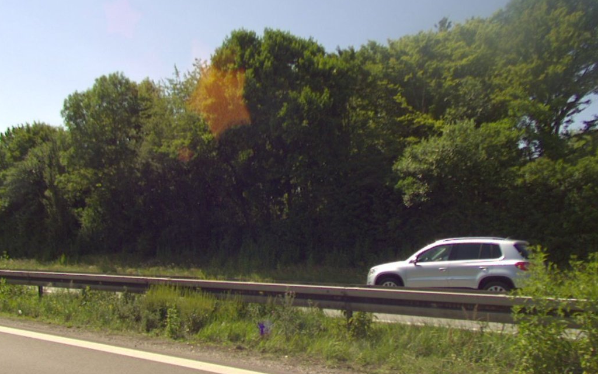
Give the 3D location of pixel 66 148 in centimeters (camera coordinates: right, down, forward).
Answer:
(-1857, -307, 4489)

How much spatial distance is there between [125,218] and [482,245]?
26.6m

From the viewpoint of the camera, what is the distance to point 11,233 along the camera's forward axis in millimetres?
53029

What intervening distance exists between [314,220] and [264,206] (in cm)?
387

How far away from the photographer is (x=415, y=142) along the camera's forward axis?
114ft

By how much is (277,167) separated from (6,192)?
97.3 ft

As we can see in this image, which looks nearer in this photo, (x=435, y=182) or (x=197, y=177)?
(x=435, y=182)

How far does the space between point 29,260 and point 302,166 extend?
2974cm

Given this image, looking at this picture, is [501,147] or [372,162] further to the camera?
[372,162]

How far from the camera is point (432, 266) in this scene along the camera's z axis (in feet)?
97.0

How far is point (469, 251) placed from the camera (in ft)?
96.4

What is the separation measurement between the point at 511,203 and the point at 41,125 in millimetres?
44802

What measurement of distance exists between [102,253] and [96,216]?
2.95 m

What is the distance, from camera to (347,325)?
8.66m

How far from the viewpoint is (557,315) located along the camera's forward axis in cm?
599

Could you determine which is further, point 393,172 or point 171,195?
point 171,195

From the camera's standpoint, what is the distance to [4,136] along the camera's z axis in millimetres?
58418

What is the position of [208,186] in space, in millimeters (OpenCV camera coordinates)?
(-6223, -59, 39312)

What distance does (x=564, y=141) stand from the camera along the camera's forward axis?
30.6 m

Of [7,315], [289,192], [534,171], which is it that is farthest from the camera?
[289,192]

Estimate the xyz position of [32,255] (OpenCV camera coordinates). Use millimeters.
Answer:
(-23948, 5858, 49584)

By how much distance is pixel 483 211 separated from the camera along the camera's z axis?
96.8 ft

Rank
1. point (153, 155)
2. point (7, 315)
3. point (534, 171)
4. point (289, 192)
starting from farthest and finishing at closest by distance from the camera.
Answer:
point (153, 155) → point (289, 192) → point (534, 171) → point (7, 315)
